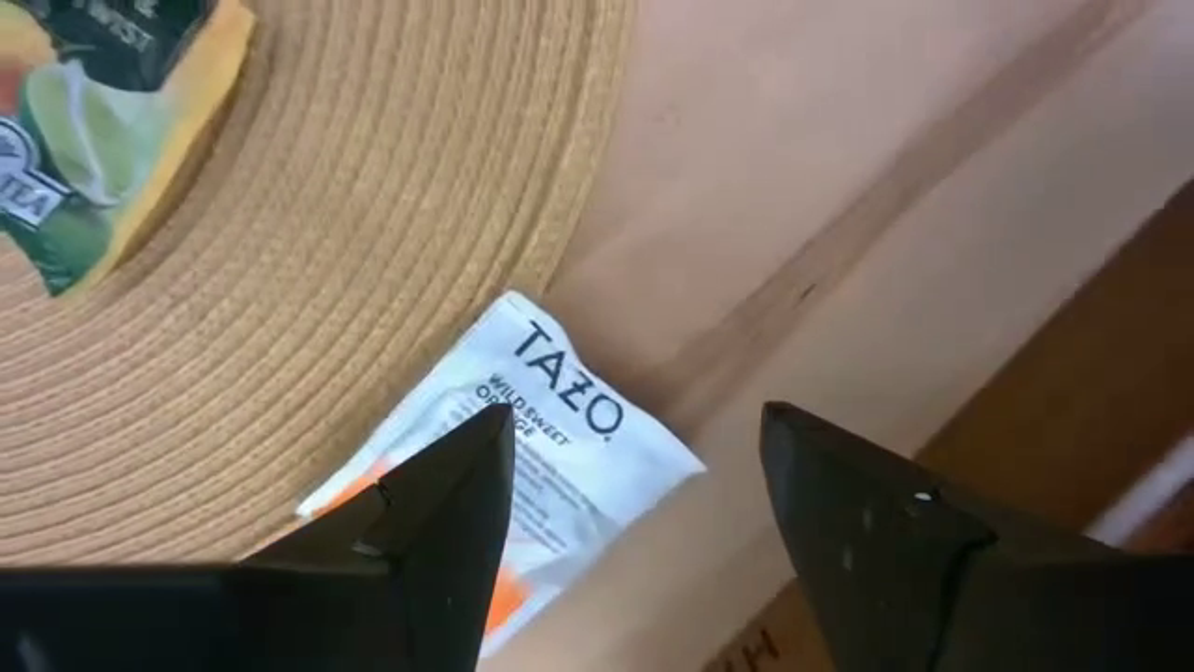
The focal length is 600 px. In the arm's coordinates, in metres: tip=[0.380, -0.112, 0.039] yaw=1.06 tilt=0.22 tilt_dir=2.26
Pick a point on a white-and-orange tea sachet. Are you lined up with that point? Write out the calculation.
White-and-orange tea sachet: at (541, 465)
Going straight down, the gripper lands at: (620, 378)
Error right in the picture ≈ -0.020 m
Error up in the picture ≈ -0.022 m
Picture right, in the arm's axes = (cos(yaw), sin(yaw)) = (cos(1.06), sin(1.06)) = (0.489, 0.872)
Picture up, in the arm's axes = (-sin(yaw), cos(yaw)) = (-0.872, 0.489)
Move = error right × picture right + error up × picture up = -0.020 × (0.489, 0.872) + (-0.022) × (-0.872, 0.489) = (0.009, -0.028) m
Goal = tip + move = (0.380, -0.112) + (0.009, -0.028) = (0.389, -0.140) m
Distance to move = √(0.009² + (-0.028)²) = 0.029 m
Lined up (within 0.02 m)? 0.029 ≥ 0.02, so no
